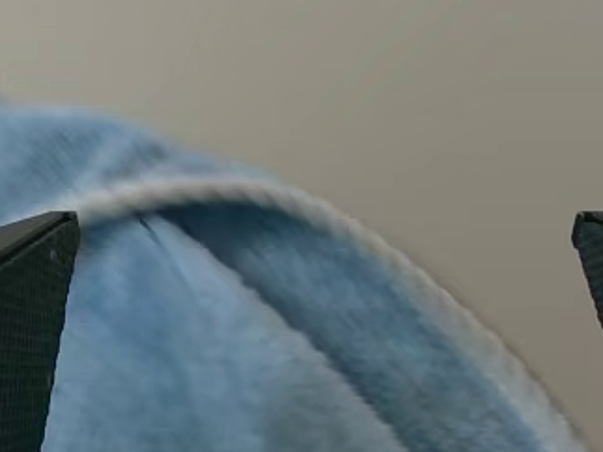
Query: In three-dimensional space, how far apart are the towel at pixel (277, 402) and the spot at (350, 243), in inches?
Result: 2.0 in.
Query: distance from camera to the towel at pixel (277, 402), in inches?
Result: 5.6 in.
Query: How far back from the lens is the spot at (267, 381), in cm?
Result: 14.4 cm.
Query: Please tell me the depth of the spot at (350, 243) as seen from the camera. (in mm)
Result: 179 mm.
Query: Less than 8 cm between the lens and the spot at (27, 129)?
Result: No.
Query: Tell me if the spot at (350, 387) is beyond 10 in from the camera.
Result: No.
